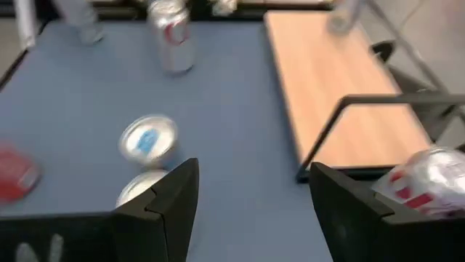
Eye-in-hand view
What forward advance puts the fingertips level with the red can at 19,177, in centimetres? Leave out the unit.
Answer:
16.6
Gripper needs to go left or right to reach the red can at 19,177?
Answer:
left
